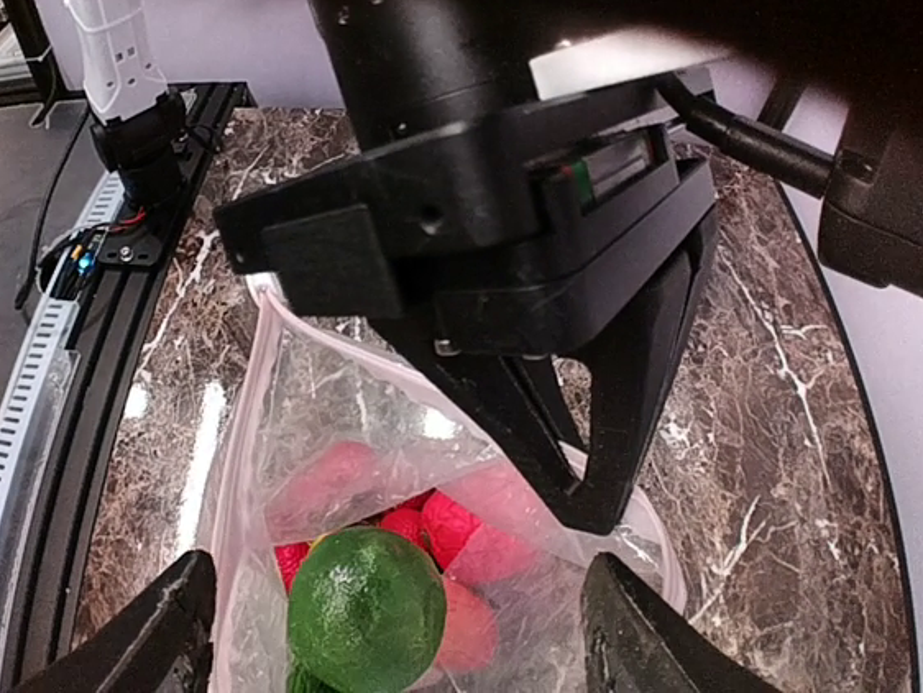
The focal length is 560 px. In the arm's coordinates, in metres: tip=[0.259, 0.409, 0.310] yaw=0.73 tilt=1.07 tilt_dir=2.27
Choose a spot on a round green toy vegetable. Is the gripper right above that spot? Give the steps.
Round green toy vegetable: at (368, 598)
Spot straight below the gripper: (386, 616)
Error right in the picture ~ -0.006 m
Error up in the picture ~ 0.007 m
Picture right, in the arm's axes = (cos(yaw), sin(yaw)) = (cos(0.73), sin(0.73)) = (0.745, 0.667)
Picture up, in the arm's axes = (-sin(yaw), cos(yaw)) = (-0.667, 0.745)
Move = error right * picture right + error up * picture up = -0.006 * (0.745, 0.667) + 0.007 * (-0.667, 0.745) = (-0.009, 0.001) m
Goal = tip + move = (0.259, 0.409) + (-0.009, 0.001) = (0.250, 0.410) m
Distance to move = sqrt((-0.009)**2 + 0.001**2) = 0.009 m
Lined up (within 0.02 m)? 0.009 < 0.02, so yes
